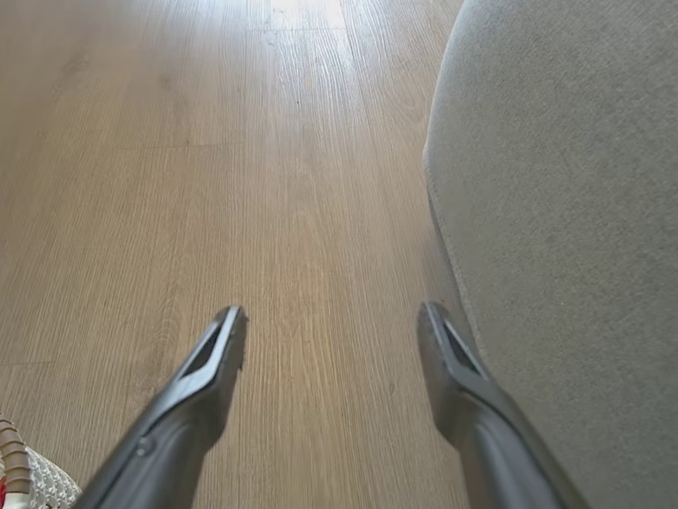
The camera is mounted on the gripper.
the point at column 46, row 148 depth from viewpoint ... 57.4 centimetres
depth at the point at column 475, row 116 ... 27.2 centimetres
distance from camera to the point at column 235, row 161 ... 55.8 centimetres
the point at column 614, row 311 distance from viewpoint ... 17.0 centimetres
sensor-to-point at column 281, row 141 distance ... 58.0 centimetres
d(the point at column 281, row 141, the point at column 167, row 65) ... 27.2 centimetres
